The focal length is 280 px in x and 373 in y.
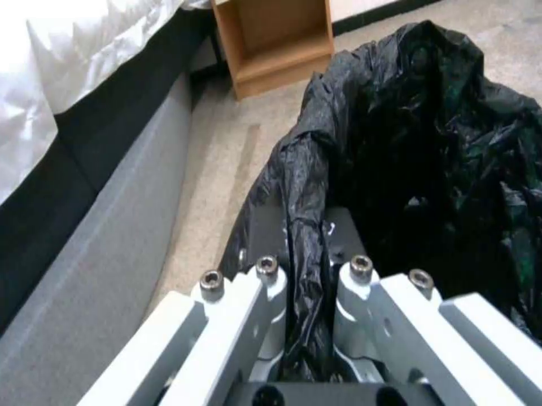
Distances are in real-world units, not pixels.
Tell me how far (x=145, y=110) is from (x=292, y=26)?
78.5 cm

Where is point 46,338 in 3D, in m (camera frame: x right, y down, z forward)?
(-0.306, 0.140, 0.369)

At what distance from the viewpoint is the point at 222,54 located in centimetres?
131.5

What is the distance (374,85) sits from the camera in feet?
0.555

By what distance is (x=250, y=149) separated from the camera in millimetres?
841

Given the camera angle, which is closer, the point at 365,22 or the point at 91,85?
the point at 91,85

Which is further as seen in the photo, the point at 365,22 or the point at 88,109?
the point at 365,22

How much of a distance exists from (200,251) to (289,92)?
605mm

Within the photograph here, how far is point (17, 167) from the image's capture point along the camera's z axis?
0.333m

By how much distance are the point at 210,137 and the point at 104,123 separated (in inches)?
17.90

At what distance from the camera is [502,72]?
0.724m

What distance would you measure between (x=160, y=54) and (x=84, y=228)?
458 millimetres

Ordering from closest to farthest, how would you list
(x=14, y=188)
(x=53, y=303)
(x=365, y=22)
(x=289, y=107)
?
1. (x=14, y=188)
2. (x=53, y=303)
3. (x=289, y=107)
4. (x=365, y=22)

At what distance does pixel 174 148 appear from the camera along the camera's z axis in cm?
79.2

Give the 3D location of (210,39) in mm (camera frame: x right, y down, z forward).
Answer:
(-285, -570, 1282)

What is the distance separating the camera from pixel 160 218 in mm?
638

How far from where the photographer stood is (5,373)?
1.066 feet
